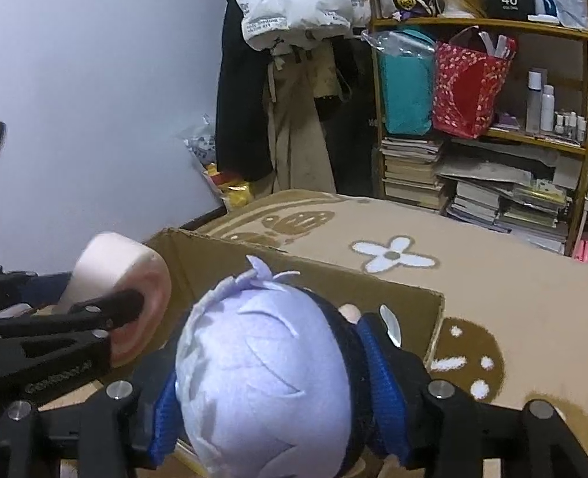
- Pick the farther one: the point at (x=504, y=97) or the point at (x=230, y=310).
= point at (x=504, y=97)
- Given the point at (x=540, y=126) and the point at (x=137, y=115), return the one farther from the camera.
= point at (x=137, y=115)
- How far does the point at (x=204, y=46) lie from the point of view of this shot (millimetres)? Digits only.
= 1158
- What depth does the camera see the point at (x=314, y=299) at (millimetres)? Digits only.
= 106
